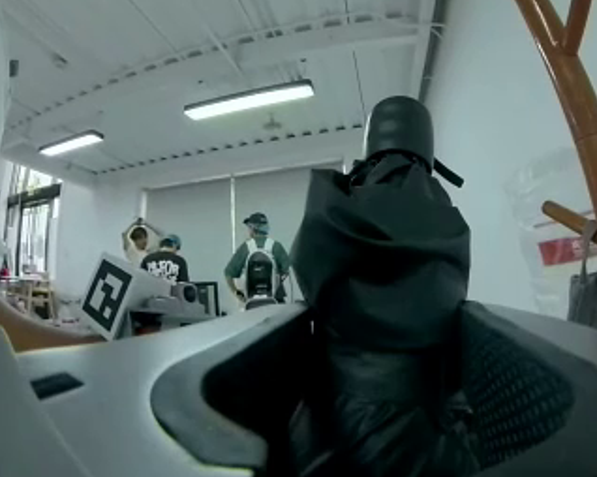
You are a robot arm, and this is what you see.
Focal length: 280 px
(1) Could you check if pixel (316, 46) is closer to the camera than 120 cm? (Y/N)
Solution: N
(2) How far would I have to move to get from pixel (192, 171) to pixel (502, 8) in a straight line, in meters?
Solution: 4.243 m
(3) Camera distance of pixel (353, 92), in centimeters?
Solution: 274.0 cm
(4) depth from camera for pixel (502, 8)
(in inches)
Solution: 27.9 in
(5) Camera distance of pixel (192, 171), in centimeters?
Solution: 420.8 cm
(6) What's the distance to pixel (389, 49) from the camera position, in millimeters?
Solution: 2018 mm
